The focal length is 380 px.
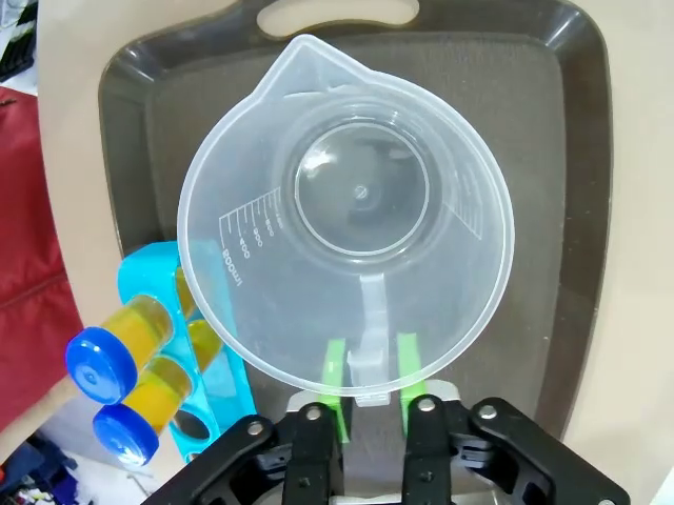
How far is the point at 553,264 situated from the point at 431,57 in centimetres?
14.1

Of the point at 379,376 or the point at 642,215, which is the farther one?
the point at 642,215

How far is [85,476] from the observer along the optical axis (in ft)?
6.325

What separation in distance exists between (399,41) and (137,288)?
0.190 metres

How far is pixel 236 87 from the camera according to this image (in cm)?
19.7

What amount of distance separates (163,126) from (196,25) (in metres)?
0.067

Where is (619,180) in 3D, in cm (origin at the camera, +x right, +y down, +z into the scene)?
(17.6, -4.9, 19.2)

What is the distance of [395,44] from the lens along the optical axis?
18.1 centimetres

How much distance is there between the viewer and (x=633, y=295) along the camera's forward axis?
8.46 inches

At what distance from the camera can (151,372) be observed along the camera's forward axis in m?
0.177

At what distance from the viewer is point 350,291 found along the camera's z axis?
7.20 inches

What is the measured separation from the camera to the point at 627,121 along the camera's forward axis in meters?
0.179

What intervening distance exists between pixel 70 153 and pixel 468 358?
31.6 cm

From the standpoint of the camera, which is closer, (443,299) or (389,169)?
(443,299)

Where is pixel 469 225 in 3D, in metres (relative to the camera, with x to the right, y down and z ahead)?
(0.048, -0.012, 0.135)

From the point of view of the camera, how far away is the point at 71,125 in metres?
0.216

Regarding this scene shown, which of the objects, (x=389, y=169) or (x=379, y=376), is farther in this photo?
(x=389, y=169)

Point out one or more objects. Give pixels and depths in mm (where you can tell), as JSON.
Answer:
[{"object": "blue rack", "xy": [215, 379], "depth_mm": 214}, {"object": "clear measuring beaker", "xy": [348, 217]}]
